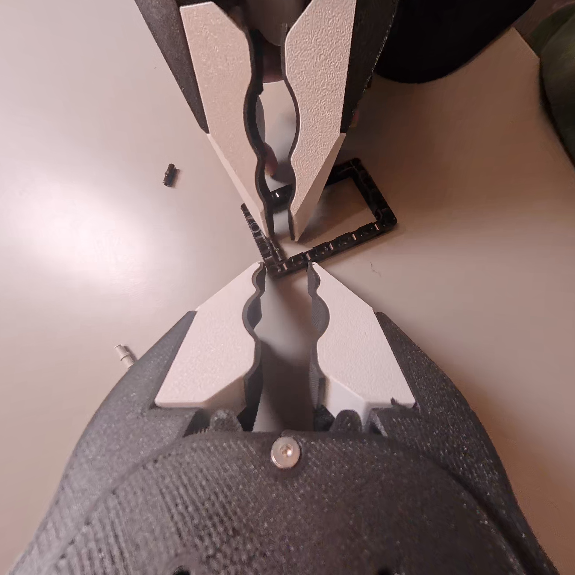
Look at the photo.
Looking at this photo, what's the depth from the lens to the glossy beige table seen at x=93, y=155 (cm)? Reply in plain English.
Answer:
The camera sees the glossy beige table seen at x=93, y=155 at a depth of 18.6cm.
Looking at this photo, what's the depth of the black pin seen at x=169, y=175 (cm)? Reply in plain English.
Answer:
The camera sees the black pin seen at x=169, y=175 at a depth of 17.4cm.
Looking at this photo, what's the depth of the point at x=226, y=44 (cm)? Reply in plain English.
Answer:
The camera sees the point at x=226, y=44 at a depth of 9.4cm.
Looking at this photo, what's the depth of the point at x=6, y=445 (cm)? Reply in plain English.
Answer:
The camera sees the point at x=6, y=445 at a depth of 14.0cm.
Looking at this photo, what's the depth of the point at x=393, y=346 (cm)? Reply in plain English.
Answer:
The camera sees the point at x=393, y=346 at a depth of 8.0cm.
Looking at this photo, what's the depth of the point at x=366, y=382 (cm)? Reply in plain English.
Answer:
The camera sees the point at x=366, y=382 at a depth of 6.9cm.
